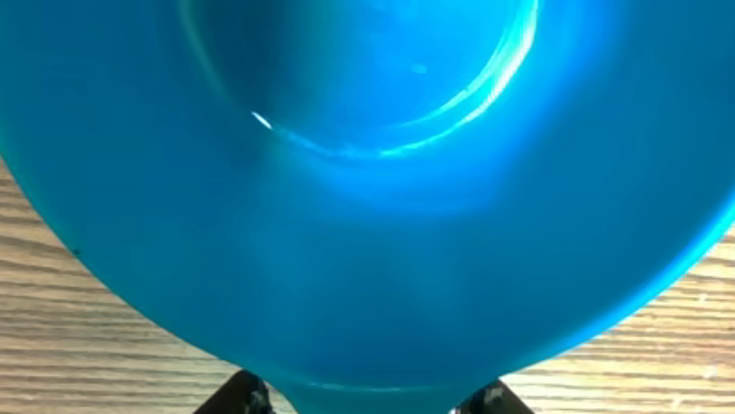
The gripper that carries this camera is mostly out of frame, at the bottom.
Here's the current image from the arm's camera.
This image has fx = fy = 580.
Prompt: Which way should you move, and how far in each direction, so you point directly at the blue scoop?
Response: 0.5 cm to the right and 4.1 cm up.

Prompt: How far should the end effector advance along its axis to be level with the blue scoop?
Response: About 2.9 cm.

